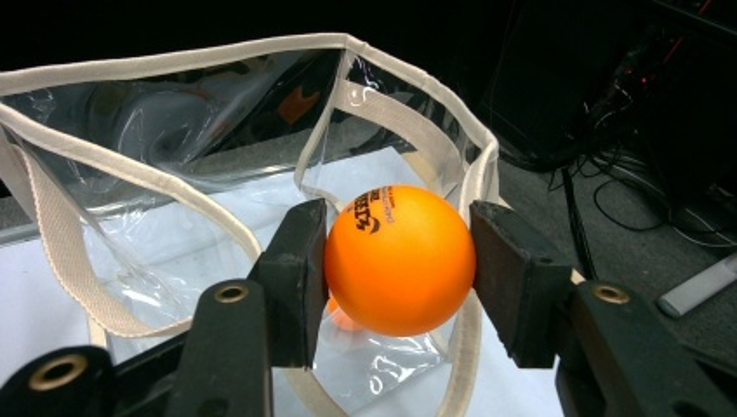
For this image, is the camera closer to point x=256, y=228 or not, when compared with the bag at x=216, y=157? -> no
Check the photo: how much farther is point x=266, y=183 than point x=292, y=336? -> roughly 35.6 cm
How far does the camera sit from the orange ball at x=400, y=259? -> roughly 8.6 cm
How far back from the lens is point x=299, y=318? -> roughly 7.5 cm
